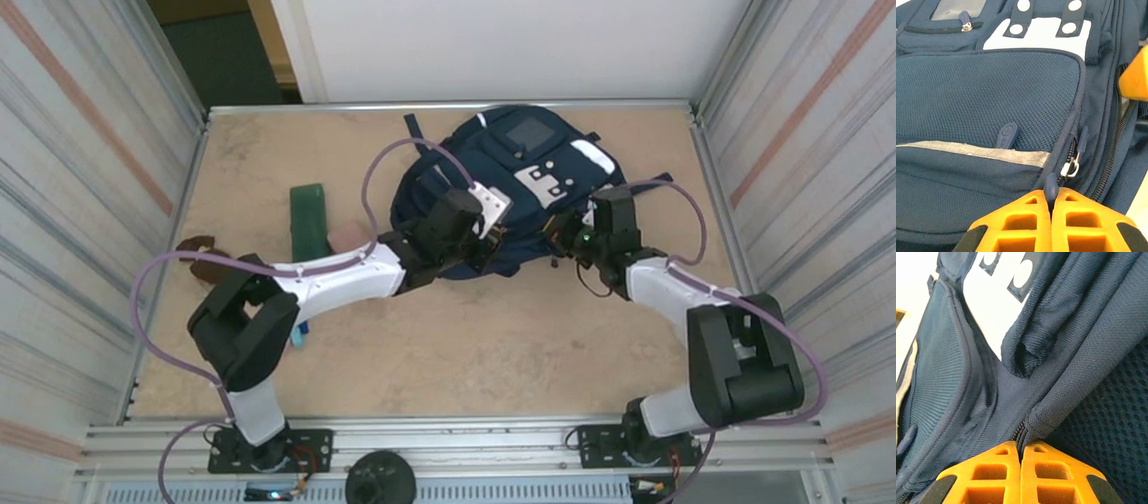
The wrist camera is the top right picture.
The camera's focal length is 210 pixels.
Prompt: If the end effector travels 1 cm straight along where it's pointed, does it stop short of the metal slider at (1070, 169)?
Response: yep

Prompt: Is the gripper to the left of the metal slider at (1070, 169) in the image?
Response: yep

